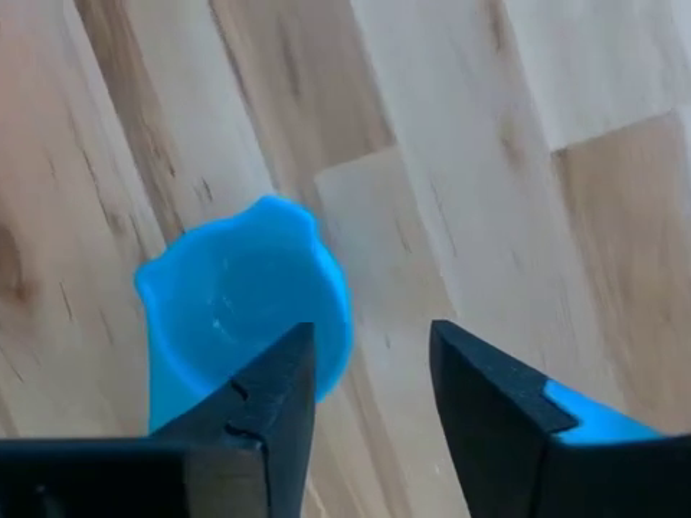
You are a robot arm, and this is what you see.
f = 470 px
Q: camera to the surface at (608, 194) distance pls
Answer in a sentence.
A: The surface at (608, 194) has a depth from the camera of 0.149 m.
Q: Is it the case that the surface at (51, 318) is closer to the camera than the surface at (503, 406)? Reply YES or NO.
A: NO
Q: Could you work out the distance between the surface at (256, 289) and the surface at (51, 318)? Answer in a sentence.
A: The actual distance between the surface at (256, 289) and the surface at (51, 318) is close to 0.093 m.
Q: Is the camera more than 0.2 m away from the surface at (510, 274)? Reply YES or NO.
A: NO
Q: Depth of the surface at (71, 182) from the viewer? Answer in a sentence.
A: The distance from the camera to the surface at (71, 182) is 0.166 m.
